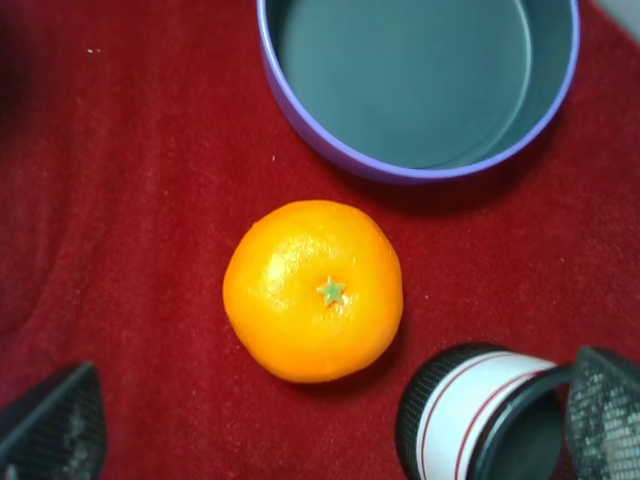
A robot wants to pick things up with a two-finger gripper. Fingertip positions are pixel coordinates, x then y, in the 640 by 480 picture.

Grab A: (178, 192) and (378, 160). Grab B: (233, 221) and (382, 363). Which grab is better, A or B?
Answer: B

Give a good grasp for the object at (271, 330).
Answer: [[310, 185], [310, 396]]

